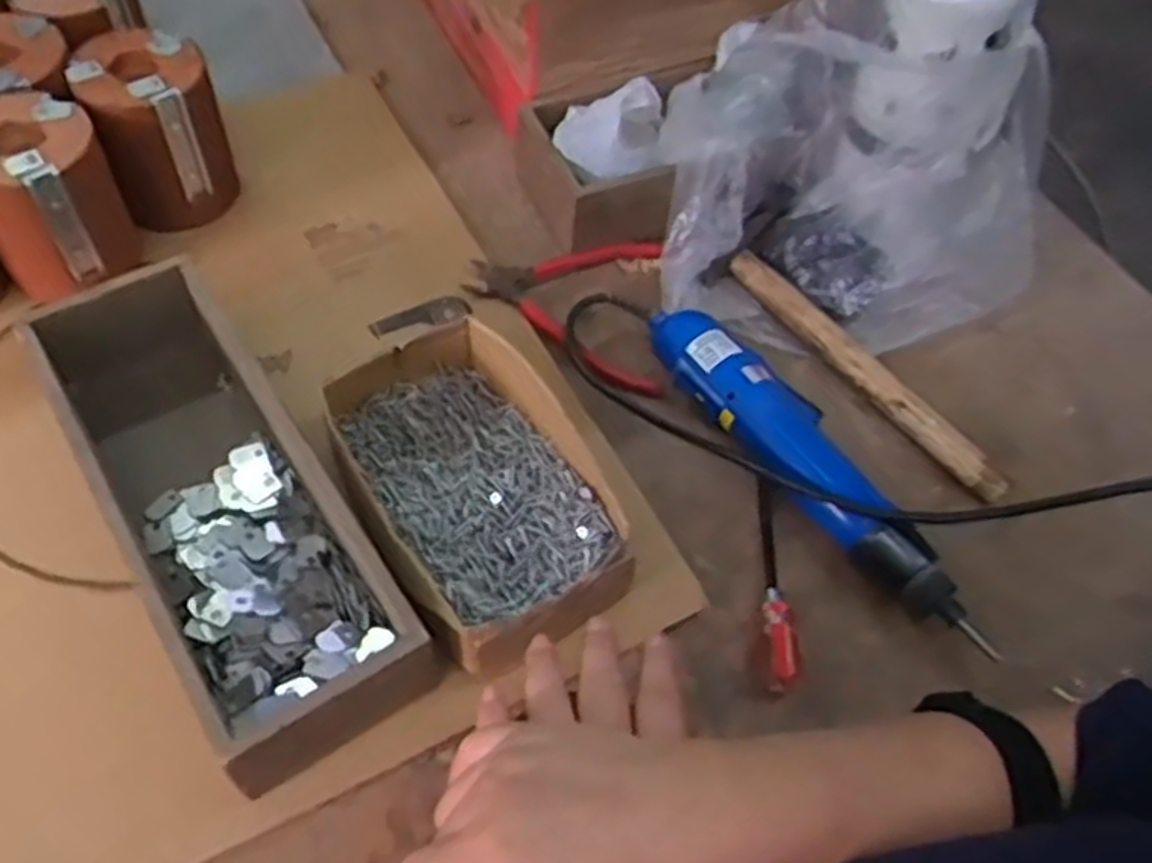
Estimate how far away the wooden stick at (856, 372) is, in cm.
62.1
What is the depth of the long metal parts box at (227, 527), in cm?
50.2
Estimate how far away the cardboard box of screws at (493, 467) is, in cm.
52.5
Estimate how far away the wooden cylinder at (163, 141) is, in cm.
62.7
